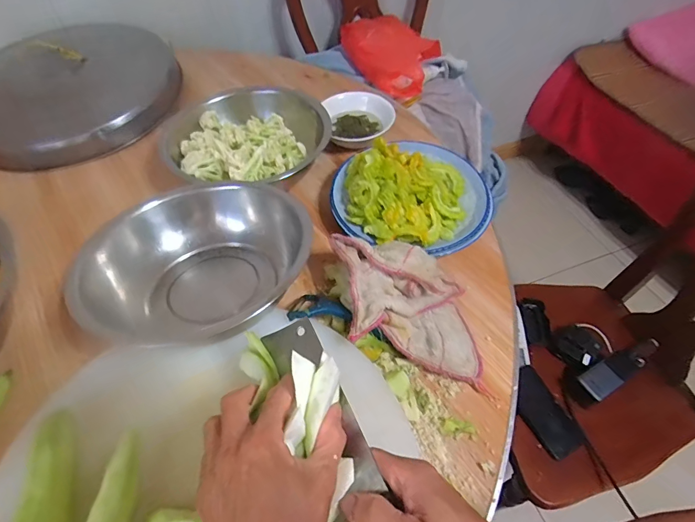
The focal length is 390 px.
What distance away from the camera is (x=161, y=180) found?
695 mm

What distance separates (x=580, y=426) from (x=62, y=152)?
3.486 feet

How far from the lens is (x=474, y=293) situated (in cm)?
53.5

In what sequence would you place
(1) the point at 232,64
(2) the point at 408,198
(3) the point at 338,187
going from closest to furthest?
1. (2) the point at 408,198
2. (3) the point at 338,187
3. (1) the point at 232,64

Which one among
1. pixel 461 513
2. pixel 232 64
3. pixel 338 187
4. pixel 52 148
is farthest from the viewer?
pixel 232 64

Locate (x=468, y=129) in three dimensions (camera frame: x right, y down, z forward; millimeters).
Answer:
(312, -337, 1006)

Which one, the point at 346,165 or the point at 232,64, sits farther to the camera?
the point at 232,64

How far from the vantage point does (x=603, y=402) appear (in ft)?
2.290

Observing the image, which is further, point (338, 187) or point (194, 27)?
point (194, 27)

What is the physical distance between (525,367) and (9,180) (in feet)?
3.311

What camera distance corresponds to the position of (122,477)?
0.363m

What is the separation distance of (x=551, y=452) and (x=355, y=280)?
506 millimetres

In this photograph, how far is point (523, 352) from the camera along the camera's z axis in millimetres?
785

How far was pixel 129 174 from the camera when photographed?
70.1 centimetres

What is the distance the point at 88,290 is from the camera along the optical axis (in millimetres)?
439

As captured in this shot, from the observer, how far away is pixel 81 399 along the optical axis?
407 mm

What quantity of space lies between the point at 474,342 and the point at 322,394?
0.247 meters

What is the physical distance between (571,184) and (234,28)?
129.8cm

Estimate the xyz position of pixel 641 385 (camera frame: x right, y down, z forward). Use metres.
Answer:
(0.540, 0.228, 0.713)

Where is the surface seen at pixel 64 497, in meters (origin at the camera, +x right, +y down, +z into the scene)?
(-0.254, 0.212, 0.357)

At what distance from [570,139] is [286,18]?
1.041 metres

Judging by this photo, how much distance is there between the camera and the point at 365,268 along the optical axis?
494 millimetres

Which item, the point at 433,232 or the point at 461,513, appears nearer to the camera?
the point at 461,513
